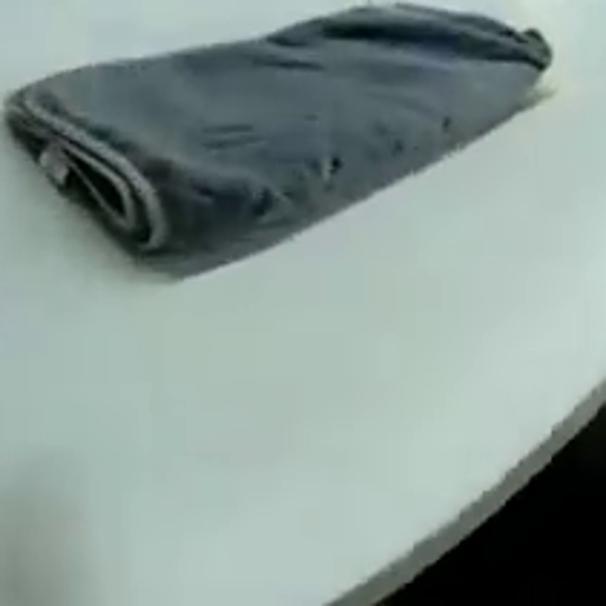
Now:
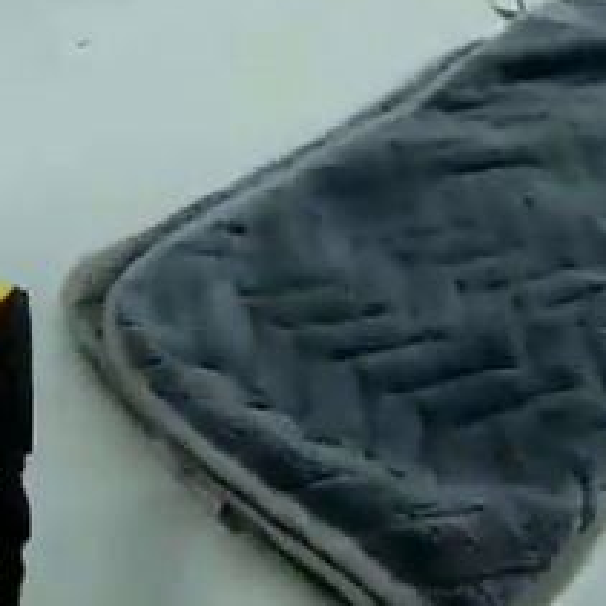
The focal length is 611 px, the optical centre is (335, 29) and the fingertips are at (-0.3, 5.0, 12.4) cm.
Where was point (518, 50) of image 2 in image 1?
[345, 21]
